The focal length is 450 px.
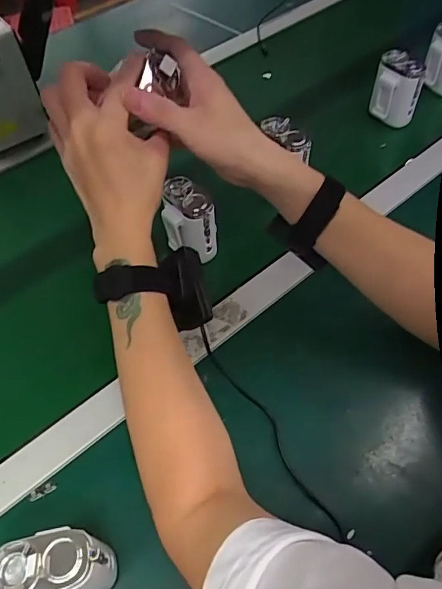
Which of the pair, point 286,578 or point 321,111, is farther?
point 321,111

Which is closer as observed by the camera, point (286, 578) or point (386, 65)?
point (286, 578)

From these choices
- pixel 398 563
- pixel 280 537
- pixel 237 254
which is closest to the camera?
pixel 280 537

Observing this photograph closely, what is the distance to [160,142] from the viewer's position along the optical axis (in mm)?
382

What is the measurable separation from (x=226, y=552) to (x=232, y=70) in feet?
2.60

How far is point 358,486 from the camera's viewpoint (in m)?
0.39

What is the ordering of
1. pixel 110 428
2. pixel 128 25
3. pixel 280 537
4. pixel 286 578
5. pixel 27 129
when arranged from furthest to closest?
pixel 128 25 > pixel 27 129 > pixel 110 428 > pixel 280 537 > pixel 286 578

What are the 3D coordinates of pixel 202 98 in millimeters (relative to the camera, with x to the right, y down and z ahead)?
(-15, -158, 378)

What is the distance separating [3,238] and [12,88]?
210mm

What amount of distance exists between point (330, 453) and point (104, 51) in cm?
97.2

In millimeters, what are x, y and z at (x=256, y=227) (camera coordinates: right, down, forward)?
(48, -90, 614)

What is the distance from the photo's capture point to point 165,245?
21.58 inches

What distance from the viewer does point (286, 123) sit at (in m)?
0.56

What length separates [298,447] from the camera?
410 mm

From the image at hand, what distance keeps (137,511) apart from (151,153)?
30.4 cm

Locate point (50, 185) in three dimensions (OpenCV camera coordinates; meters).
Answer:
(-0.245, -0.156, 0.657)

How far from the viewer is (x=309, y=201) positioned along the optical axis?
1.290 ft

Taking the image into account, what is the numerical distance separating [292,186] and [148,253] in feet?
0.44

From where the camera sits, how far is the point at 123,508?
38.5 centimetres

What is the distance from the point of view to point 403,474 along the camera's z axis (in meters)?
0.39

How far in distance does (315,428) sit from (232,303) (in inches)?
6.37

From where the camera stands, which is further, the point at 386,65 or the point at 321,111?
the point at 321,111

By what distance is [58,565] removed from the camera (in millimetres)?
285
